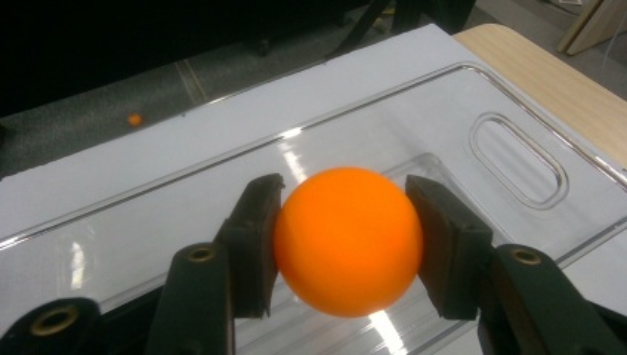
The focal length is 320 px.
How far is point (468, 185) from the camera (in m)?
0.215
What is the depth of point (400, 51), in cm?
29.4
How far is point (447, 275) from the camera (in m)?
0.071
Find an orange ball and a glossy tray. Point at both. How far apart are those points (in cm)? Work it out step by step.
Orange ball: at (346, 230), depth: about 7.8 cm
Glossy tray: at (450, 129), depth: about 24.0 cm
Gap across the image: about 10.6 cm
Depth gap = 24.0 - 7.8 = 16.2 cm
Straight-line distance = sqrt(gap across the image^2 + depth gap^2) = sqrt(10.6^2 + 16.2^2) = 19.4 cm
